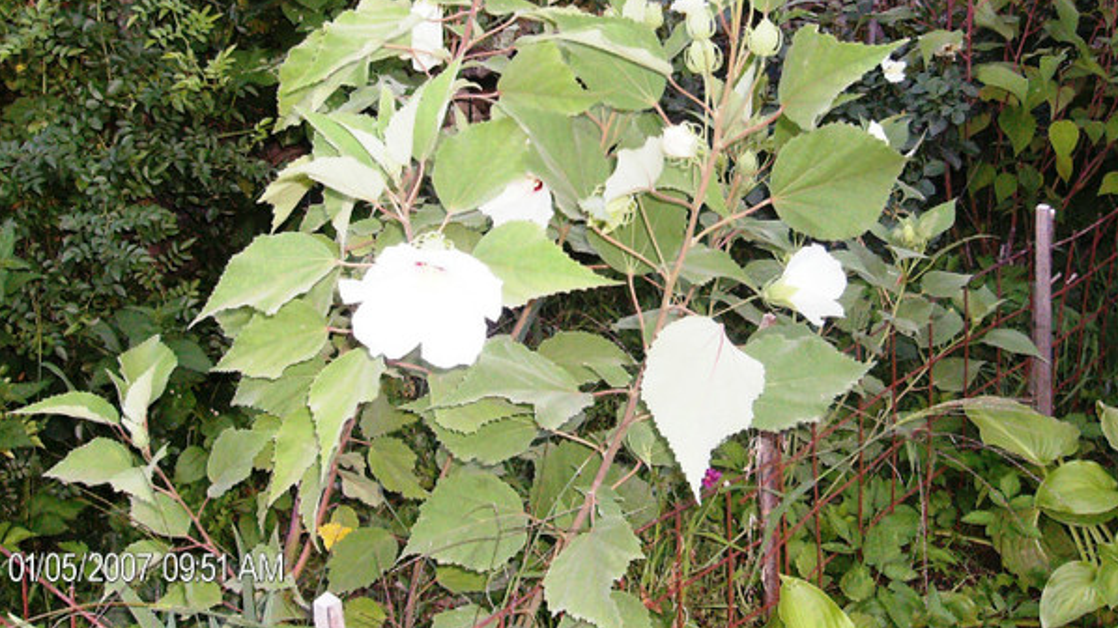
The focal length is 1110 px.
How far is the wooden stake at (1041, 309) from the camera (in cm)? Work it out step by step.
Opposite edges: (1043, 203), (1041, 413)
True span ≈ 32.7 cm
Apparent span = √((1043 − 1041)² + (413 − 203)²) = 210 px
Depth = focal length × true span / apparent span = 1110 × 32.7 / 210 = 172.8 cm
